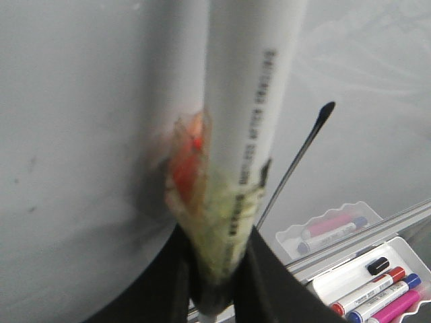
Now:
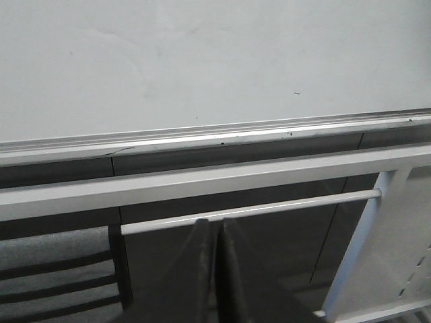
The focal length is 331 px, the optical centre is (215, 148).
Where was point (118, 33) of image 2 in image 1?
out of view
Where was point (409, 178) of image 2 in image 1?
out of view
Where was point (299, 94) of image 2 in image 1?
out of view
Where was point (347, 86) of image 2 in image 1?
out of view
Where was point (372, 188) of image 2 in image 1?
out of view
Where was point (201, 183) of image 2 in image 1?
out of view
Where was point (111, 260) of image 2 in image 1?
out of view
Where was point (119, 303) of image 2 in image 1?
out of view
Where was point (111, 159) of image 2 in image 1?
out of view
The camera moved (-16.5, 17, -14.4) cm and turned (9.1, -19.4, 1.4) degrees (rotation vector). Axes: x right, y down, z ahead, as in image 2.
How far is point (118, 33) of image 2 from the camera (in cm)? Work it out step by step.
Match in image 1: out of view, so can't triangulate
Depth ~ 21.6 cm
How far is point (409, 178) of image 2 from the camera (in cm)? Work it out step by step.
Match in image 1: out of view, so can't triangulate
Depth ~ 38.8 cm
